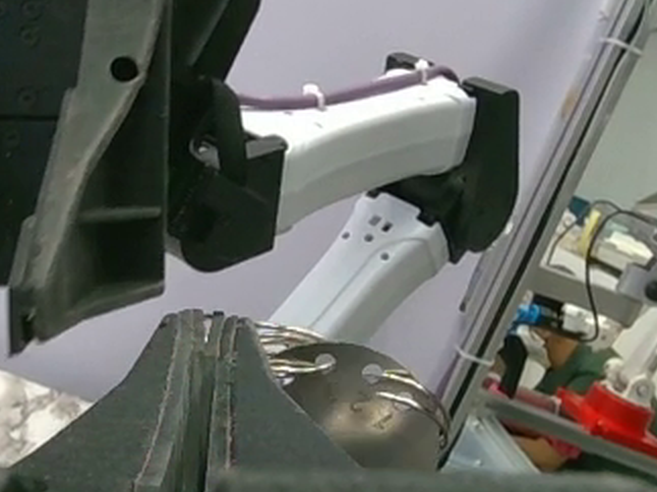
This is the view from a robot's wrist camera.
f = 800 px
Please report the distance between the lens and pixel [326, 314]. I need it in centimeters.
51.7
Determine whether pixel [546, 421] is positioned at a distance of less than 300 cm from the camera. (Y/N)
Y
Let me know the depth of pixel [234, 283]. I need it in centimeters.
81.0
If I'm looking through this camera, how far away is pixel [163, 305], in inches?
31.7
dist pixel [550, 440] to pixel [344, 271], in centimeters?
101.7
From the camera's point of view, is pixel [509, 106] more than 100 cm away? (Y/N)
N
